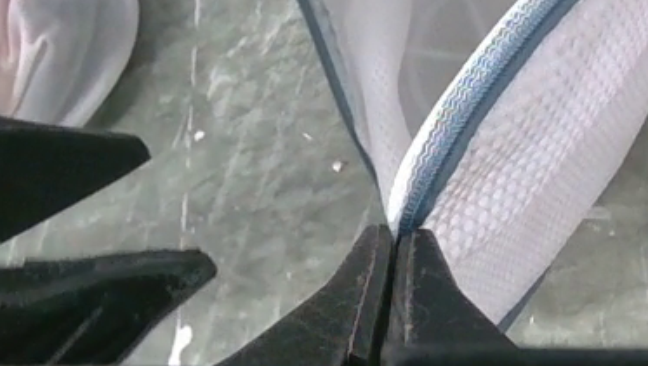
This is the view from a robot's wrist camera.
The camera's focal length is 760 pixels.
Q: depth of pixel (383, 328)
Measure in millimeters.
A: 97 mm
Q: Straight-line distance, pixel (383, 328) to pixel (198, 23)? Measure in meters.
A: 0.446 m
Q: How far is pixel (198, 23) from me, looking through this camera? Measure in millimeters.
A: 515 mm
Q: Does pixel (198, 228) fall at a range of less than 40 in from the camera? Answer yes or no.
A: Yes
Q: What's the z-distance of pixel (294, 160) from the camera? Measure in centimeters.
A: 45.0 cm
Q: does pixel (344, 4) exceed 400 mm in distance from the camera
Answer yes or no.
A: No
